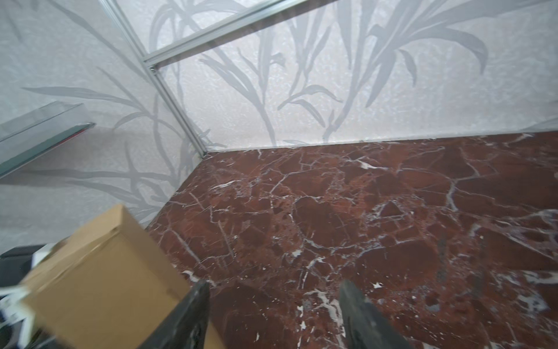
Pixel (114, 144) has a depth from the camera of 66 cm.
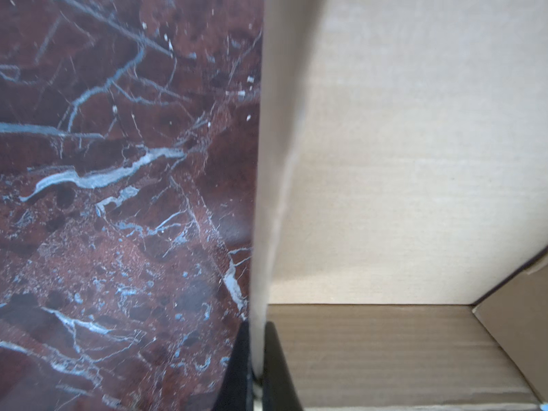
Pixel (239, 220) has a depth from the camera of 19 cm.
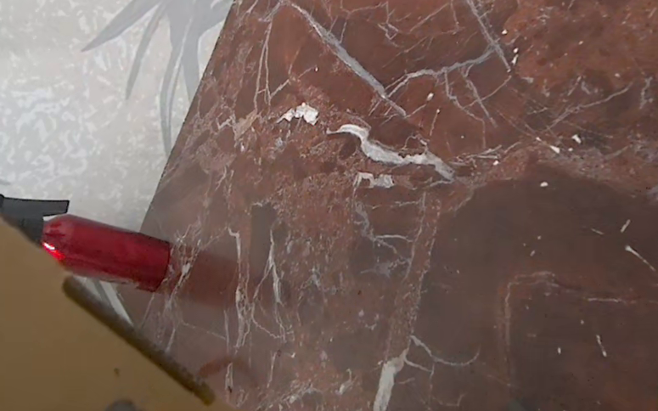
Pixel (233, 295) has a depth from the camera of 47 cm.
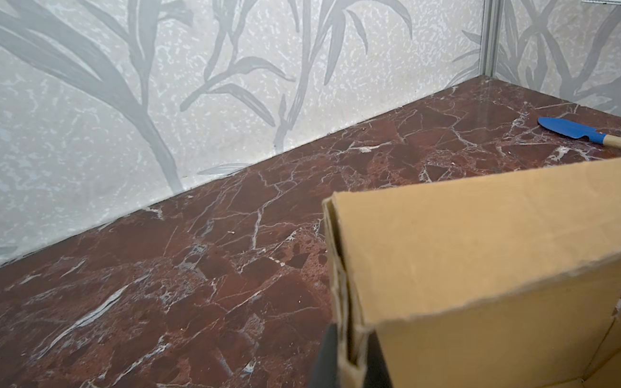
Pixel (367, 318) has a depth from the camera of 6 cm.
